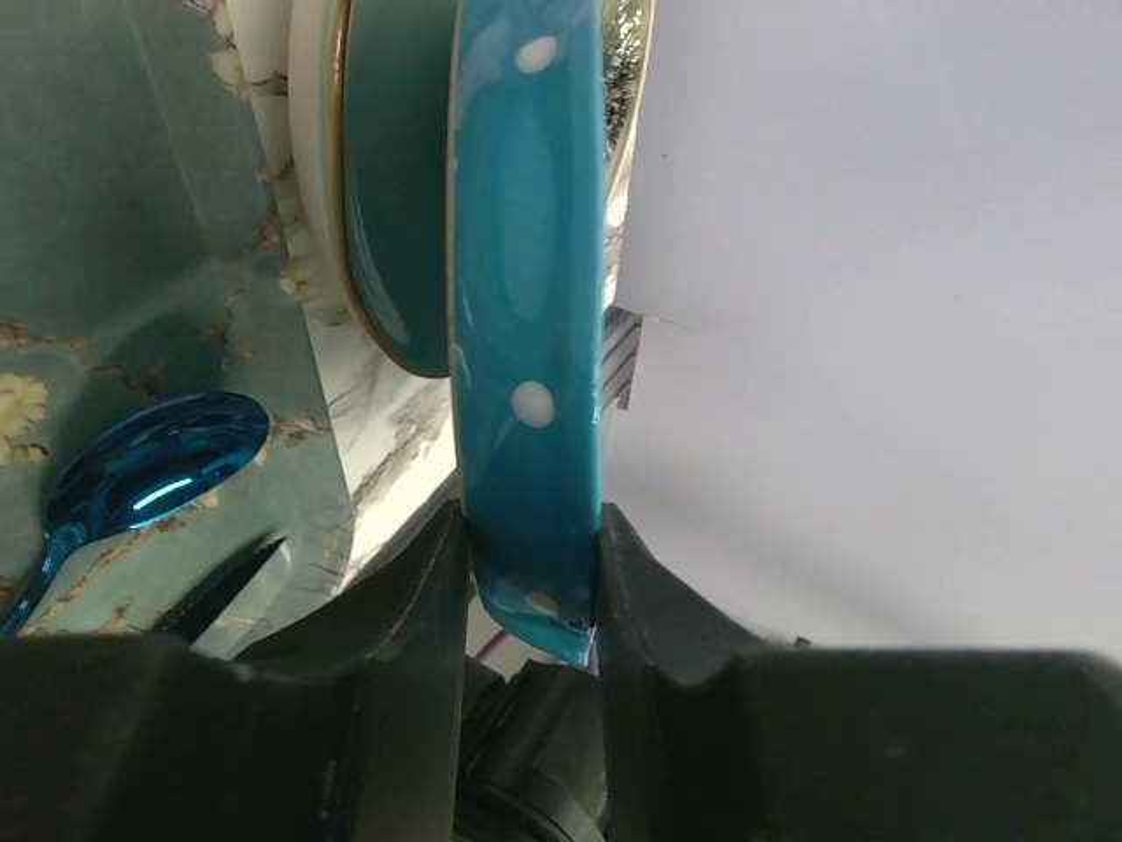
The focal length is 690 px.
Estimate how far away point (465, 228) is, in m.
0.109
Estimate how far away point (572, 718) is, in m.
0.302
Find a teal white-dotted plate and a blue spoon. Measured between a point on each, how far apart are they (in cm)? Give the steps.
Teal white-dotted plate: pixel (528, 83), depth ≈ 10.5 cm
Blue spoon: pixel (184, 446), depth ≈ 15.7 cm
Difference in the image plane ≈ 10.0 cm
Depth difference = 15.7 - 10.5 = 5.2 cm
Distance = √(difference in the image plane² + depth difference²) = √(10.0² + 5.2²) = 11.3 cm
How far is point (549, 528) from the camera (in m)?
0.124
